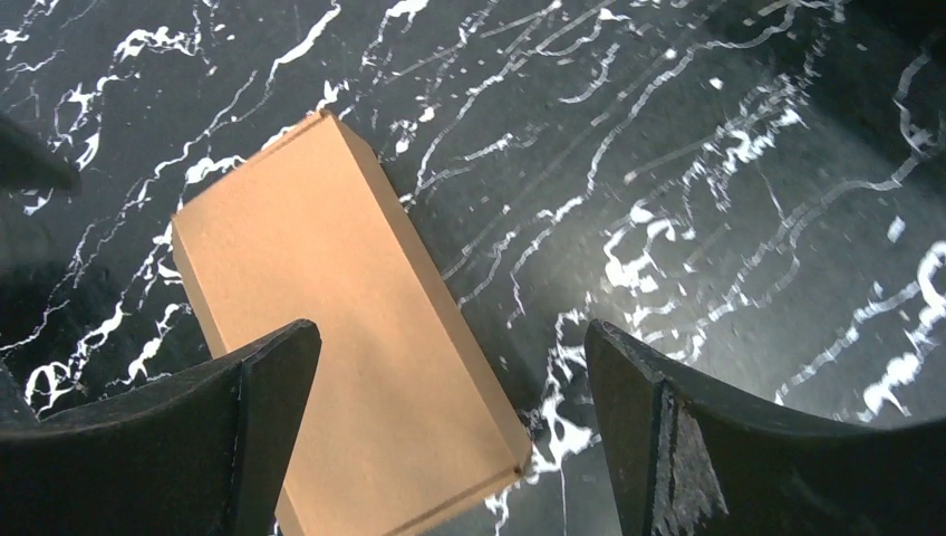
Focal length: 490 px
Q: What distance lies between the cardboard at pixel (300, 248) and the tips of the gripper, in centimeters? No need to be exact.
A: 10 cm.
